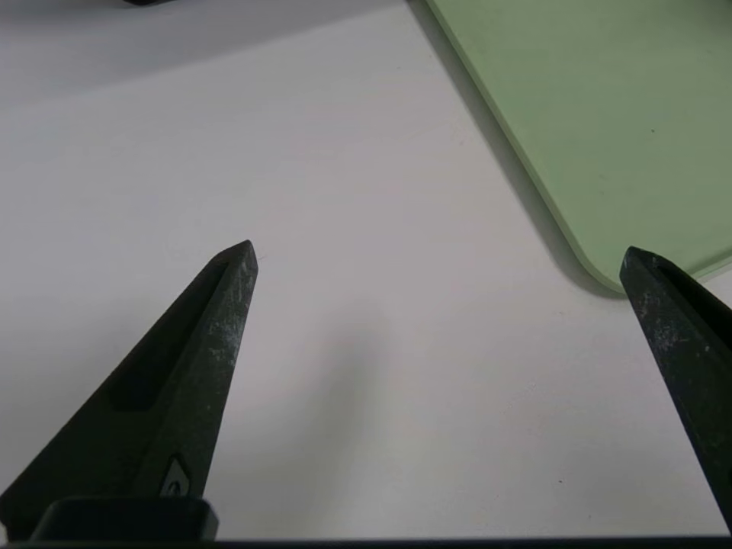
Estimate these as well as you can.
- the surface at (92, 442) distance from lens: 70 mm.
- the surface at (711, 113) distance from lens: 278 mm.
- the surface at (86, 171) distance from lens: 262 mm.
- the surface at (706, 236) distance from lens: 248 mm.
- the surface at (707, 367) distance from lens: 83 mm.
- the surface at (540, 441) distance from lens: 214 mm.
